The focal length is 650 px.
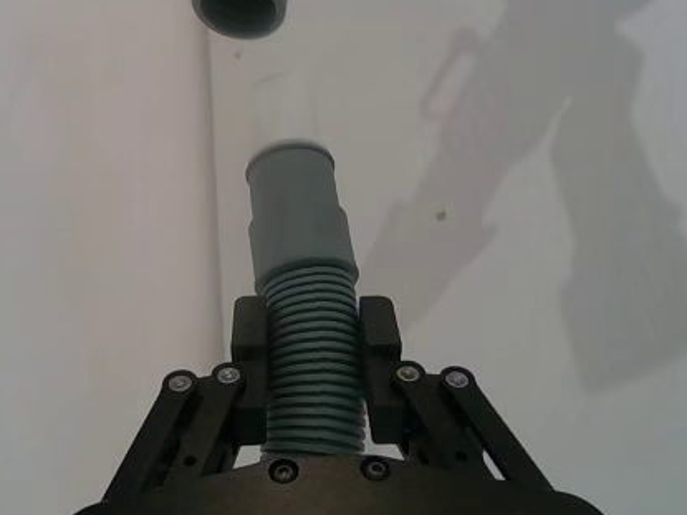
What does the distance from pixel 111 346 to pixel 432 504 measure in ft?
1.19

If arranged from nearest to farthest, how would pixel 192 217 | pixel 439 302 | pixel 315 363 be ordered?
pixel 315 363
pixel 439 302
pixel 192 217

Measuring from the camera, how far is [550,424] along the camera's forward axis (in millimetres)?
299

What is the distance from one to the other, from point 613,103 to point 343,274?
0.779ft

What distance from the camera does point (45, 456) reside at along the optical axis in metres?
0.36

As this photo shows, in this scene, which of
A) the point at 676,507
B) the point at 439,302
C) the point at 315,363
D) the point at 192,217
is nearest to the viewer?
the point at 315,363

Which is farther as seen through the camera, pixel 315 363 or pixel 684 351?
pixel 684 351

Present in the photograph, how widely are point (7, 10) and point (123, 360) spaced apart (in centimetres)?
26.8

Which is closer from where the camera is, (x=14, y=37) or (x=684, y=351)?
(x=684, y=351)

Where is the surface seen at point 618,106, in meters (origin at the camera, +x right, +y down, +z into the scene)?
(0.140, -0.077, 0.341)

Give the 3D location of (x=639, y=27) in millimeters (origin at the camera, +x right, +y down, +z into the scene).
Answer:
(153, -119, 344)

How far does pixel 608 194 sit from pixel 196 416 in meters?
0.26

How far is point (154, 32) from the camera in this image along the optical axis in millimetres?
574

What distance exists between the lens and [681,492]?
10.33 inches

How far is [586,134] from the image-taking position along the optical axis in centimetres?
34.7

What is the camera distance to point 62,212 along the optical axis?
44.4 centimetres

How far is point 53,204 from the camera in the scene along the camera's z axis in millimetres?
440

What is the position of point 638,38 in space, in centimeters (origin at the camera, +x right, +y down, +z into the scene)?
(15.1, -11.3, 34.4)

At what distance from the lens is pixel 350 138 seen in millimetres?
446

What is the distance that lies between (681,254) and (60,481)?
13.54 inches

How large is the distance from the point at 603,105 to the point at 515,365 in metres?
0.14

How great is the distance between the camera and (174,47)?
0.59 metres
